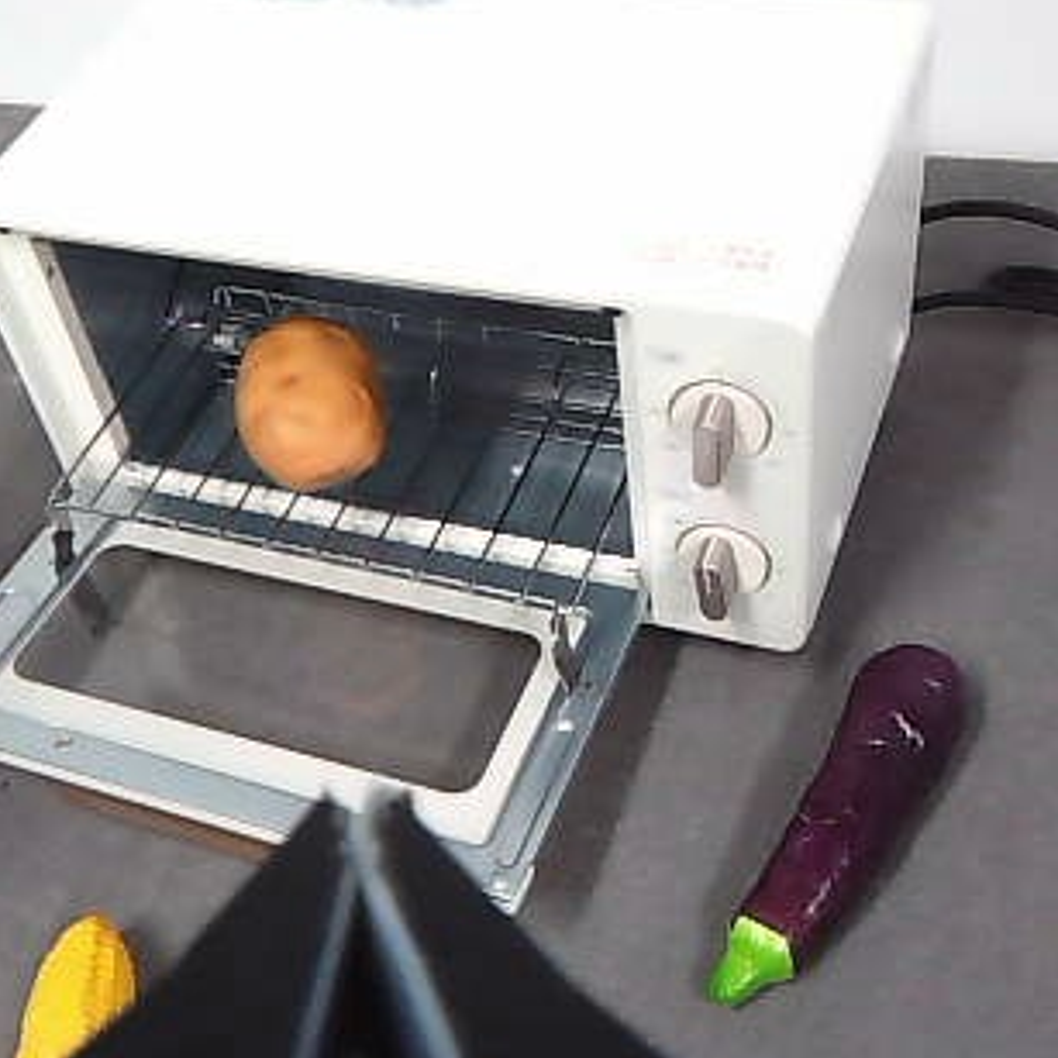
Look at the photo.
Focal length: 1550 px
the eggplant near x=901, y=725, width I'd put it at 3.6 cm.
